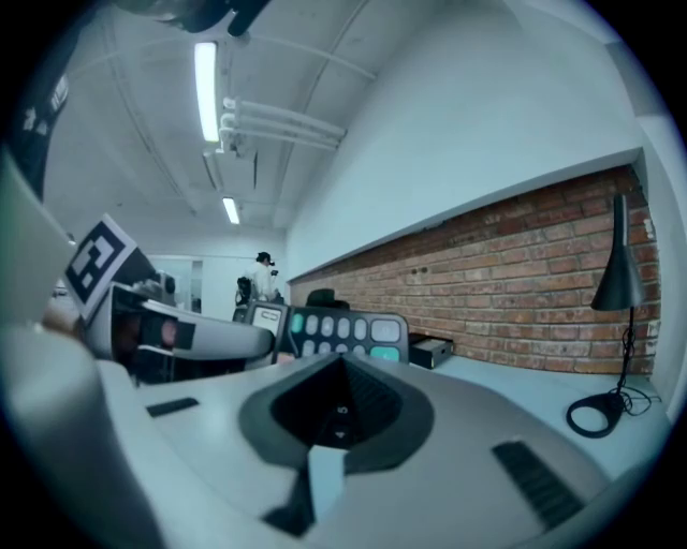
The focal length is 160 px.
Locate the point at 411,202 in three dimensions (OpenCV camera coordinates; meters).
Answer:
(0.337, -0.365, 0.738)

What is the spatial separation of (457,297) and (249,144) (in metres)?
2.997

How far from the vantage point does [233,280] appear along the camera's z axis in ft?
12.307

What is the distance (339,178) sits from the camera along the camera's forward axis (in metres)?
1.478

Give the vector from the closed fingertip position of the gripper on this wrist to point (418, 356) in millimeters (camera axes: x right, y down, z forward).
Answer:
(316, 294, 493)

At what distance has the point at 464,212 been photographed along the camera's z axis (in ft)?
1.905

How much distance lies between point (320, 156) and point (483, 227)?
7.841 ft

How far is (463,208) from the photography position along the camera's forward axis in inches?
21.43

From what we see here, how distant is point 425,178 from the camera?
0.655 m

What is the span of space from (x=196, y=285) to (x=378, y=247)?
4703mm

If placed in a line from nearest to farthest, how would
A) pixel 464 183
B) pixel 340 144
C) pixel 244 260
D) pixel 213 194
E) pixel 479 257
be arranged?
pixel 464 183 < pixel 479 257 < pixel 340 144 < pixel 213 194 < pixel 244 260

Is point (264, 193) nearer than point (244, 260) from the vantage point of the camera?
Yes

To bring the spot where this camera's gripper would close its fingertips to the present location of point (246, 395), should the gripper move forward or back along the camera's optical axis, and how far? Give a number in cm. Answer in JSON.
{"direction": "back", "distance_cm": 6.0}

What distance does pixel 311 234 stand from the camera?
219.8 centimetres

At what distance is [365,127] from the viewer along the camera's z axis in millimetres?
1079

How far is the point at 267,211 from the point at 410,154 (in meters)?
3.956

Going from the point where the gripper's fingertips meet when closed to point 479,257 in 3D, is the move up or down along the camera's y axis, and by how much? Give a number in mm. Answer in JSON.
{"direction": "up", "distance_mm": 123}

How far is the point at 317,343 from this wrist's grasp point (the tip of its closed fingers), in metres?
0.026

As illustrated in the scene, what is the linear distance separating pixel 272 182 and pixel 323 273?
2192 mm

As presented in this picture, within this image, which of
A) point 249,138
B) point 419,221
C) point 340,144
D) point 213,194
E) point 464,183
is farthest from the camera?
point 213,194

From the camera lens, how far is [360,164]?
45.36 inches

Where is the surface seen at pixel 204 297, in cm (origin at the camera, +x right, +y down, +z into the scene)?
(-361.9, 60.3, 335.1)

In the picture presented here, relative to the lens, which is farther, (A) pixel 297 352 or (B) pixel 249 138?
(B) pixel 249 138

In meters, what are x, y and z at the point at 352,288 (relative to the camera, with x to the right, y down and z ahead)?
(0.072, 0.136, 1.471)

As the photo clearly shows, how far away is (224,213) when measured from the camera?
3625mm

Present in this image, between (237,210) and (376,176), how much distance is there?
3.234 meters

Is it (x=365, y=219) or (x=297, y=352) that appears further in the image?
(x=365, y=219)
